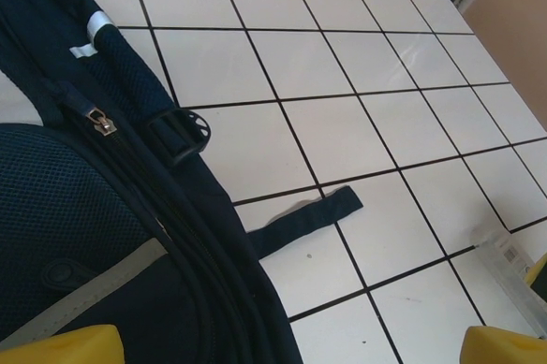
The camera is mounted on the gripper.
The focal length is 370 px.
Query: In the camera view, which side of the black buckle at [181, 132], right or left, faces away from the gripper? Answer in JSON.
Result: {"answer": "left"}
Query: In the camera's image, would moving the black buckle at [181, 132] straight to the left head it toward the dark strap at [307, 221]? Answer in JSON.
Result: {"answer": "no"}
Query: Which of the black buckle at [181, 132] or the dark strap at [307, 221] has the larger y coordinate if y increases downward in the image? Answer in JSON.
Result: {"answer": "the dark strap"}
